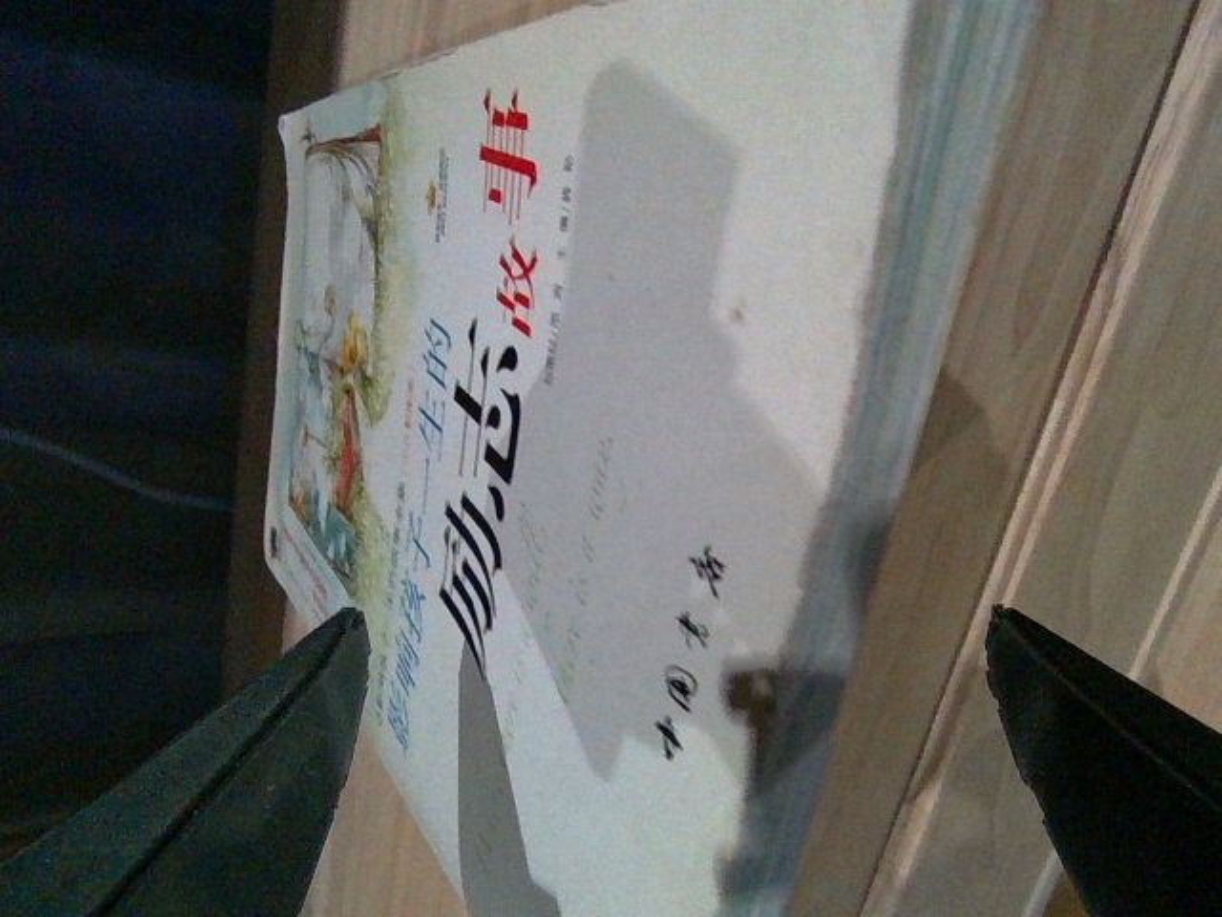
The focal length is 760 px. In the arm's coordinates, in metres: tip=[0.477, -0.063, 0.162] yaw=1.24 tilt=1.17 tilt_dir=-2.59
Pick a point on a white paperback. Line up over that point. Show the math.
White paperback: pixel (631, 480)
Where the gripper would land: (671, 638)
Error right in the image ≈ 0.008 m, ignoring height (the point only appears left of the landing spot because of the viewpoint)
Error up in the image ≈ 0.021 m
Image right, in the arm's axes = (cos(yaw), sin(yaw)) = (cos(1.24), sin(1.24)) = (0.325, 0.946)
Image up, in the arm's axes = (-sin(yaw), cos(yaw)) = (-0.946, 0.325)
Move = error right × image right + error up × image up = 0.008 × (0.325, 0.946) + 0.021 × (-0.946, 0.325) = (-0.017, 0.014) m
Target = tip + move = (0.477, -0.063) + (-0.017, 0.014) = (0.460, -0.049) m
Length of the move = √((-0.017)² + 0.014²) = 0.022 m
Lined up to begin with (within 0.02 m)? 0.022 ≥ 0.02, so no
